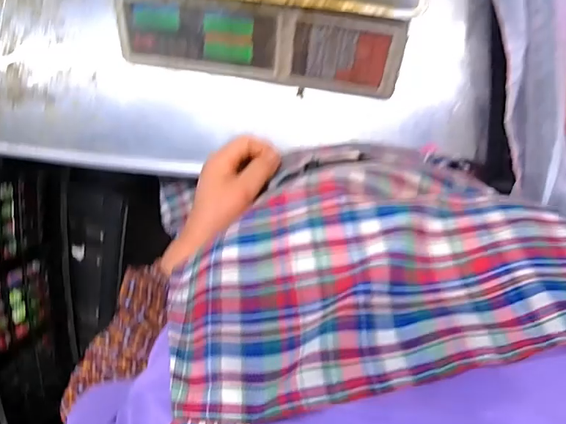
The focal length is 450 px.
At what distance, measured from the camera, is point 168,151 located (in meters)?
0.535

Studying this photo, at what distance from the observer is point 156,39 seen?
469 millimetres

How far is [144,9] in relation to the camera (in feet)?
1.426

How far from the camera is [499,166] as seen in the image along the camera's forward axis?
496 mm

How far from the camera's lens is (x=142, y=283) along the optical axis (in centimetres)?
40.0

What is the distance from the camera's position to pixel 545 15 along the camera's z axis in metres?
0.335

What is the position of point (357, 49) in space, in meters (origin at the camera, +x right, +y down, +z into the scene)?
(0.076, -0.168, 0.439)

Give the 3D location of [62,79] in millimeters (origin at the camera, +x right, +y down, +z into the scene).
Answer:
(-297, -159, 524)

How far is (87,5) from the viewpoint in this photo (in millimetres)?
507

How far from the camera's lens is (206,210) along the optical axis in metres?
0.412

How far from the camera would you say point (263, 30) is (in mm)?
440
